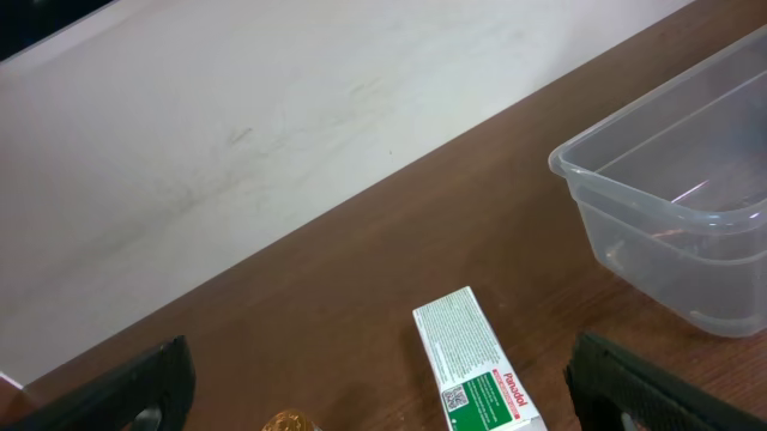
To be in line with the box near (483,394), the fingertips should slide 6.0 centimeters to the right.
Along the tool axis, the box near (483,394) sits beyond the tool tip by 9.2 centimeters.
